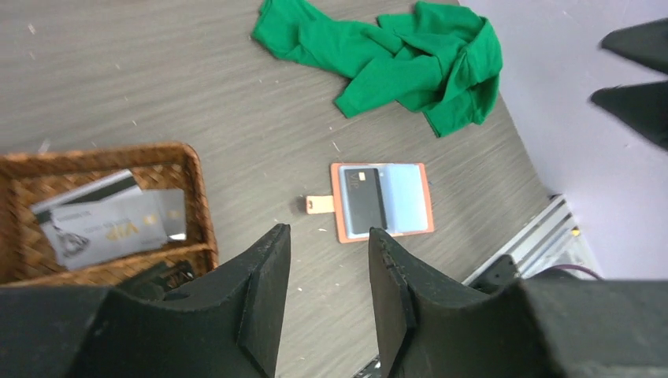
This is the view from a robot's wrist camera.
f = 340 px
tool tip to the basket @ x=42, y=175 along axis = 12 centimeters
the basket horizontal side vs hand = left
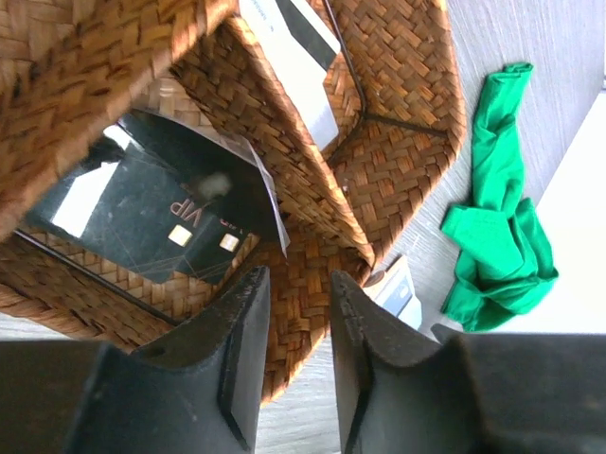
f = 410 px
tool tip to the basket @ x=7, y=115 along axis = 3 centimeters
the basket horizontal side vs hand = left
